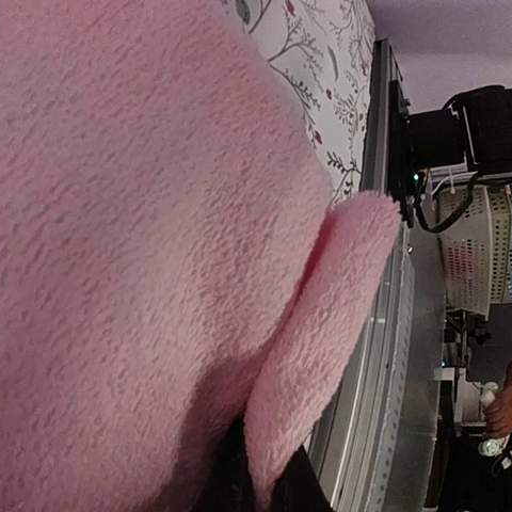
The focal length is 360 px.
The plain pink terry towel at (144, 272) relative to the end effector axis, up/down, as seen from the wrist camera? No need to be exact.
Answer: About 6 cm up.
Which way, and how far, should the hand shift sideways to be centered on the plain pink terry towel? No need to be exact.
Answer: About 2 cm left.
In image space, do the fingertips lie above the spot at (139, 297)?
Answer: No.
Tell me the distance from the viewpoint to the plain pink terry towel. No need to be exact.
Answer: Roughly 6 cm.
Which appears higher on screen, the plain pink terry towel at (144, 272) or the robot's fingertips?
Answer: The plain pink terry towel at (144, 272) is higher in the frame.
